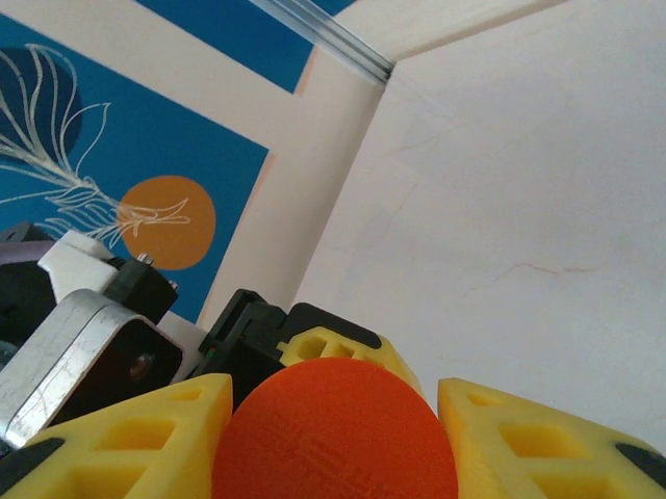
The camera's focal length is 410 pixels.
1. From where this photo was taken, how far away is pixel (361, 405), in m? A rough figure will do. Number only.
0.08
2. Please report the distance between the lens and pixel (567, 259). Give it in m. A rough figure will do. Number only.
0.34
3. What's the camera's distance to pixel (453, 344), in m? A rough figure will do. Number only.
0.40
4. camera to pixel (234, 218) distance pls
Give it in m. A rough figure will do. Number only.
0.74
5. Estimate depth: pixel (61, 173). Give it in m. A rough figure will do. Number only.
0.61
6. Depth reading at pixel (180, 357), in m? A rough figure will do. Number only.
0.14
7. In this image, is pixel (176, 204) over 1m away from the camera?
Nope
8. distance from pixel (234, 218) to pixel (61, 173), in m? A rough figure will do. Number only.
0.27
